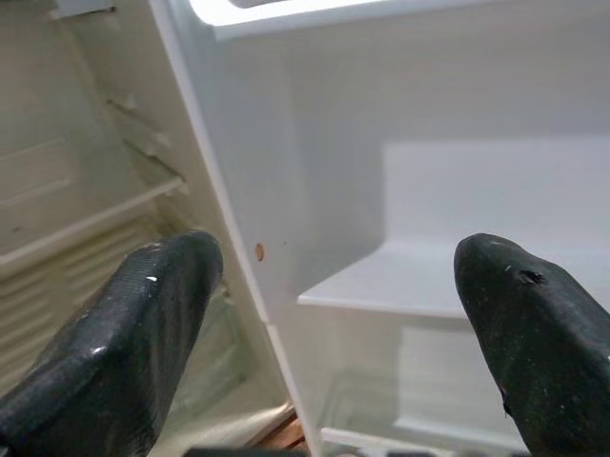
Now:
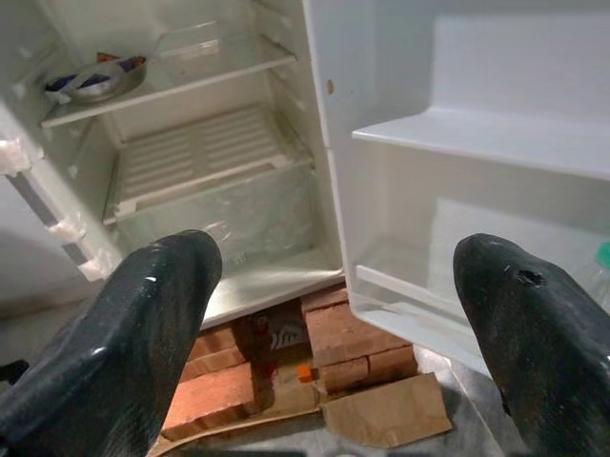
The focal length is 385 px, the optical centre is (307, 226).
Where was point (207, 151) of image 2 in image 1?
[79, 306]
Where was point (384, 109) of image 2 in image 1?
[327, 251]
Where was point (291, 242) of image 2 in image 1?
[216, 383]
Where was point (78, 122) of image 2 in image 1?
out of view
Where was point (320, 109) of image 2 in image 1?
[248, 281]
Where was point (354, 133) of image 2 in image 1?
[299, 299]
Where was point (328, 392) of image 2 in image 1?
out of view
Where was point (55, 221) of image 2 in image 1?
out of view
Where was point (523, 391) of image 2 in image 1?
on the gripper
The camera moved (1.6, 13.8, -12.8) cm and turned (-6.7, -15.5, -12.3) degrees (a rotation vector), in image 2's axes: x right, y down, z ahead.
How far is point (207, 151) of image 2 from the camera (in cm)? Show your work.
Same point in image 1: (79, 306)
Lens distortion: small
Without the rotation = (79, 306) rotated by (6.7, 15.5, 12.3) degrees = (198, 220)
Disparity in y = 220 - 151 = 69 px
Pixels from centre = 220 - 226 = -6 px
Depth = (focal length * move down - pixels from centre * move ahead) / disparity = (385 * 13.8 - (-6) * (-12.8)) / 69 = (5313 - 76.8) / 69 = 5236.2 / 69 = 75.9 cm
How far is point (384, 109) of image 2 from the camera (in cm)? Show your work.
Same point in image 1: (327, 251)
Lens distortion: small
Without the rotation = (327, 251) rotated by (6.7, 15.5, 12.3) degrees = (434, 222)
Disparity in y = 222 - 109 = 113 px
Pixels from centre = 222 - 226 = -4 px
Depth = (focal length * move down - pixels from centre * move ahead) / disparity = (385 * 13.8 - (-4) * (-12.8)) / 113 = (5313 - 51.2) / 113 = 5261.8 / 113 = 46.6 cm
